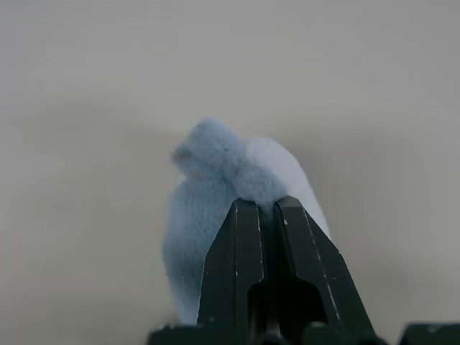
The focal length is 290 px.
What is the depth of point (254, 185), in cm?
8.6
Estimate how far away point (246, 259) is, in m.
0.063
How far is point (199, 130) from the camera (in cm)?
9.7
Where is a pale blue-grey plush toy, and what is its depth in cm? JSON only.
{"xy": [224, 167], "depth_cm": 9.3}
